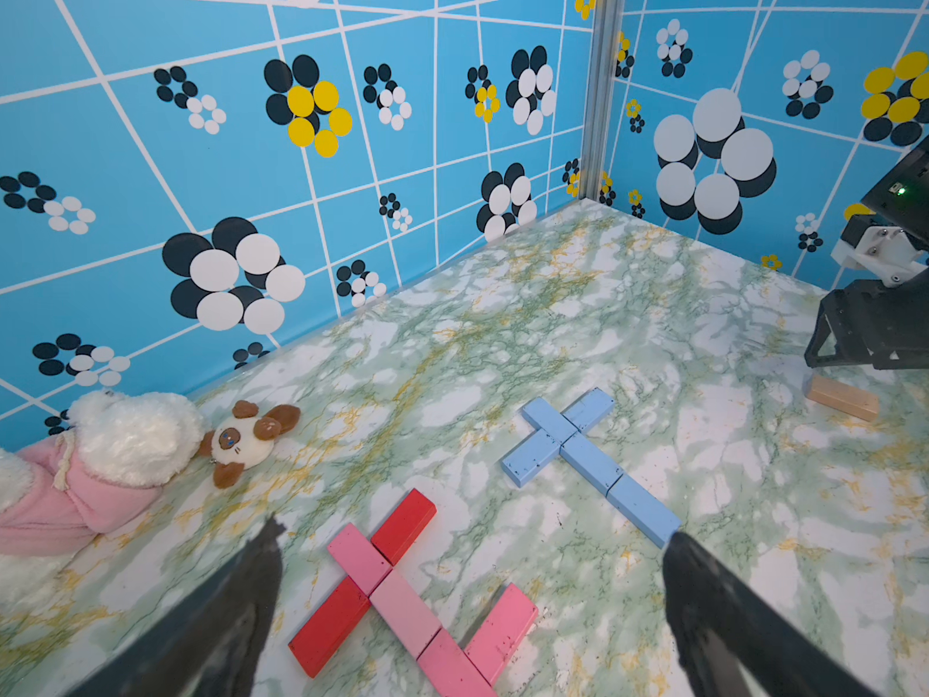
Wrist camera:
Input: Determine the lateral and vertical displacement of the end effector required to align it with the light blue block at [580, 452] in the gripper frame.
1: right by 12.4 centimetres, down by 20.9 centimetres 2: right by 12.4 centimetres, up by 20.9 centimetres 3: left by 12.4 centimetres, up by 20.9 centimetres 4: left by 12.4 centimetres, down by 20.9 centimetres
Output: 1
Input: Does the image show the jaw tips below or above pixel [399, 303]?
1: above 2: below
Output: 2
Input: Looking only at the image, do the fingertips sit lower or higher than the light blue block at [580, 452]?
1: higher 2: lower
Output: 2
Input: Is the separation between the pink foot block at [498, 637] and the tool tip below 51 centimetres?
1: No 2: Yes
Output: 2
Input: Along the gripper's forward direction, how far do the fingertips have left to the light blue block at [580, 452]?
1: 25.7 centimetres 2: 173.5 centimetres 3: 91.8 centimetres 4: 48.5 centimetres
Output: 1
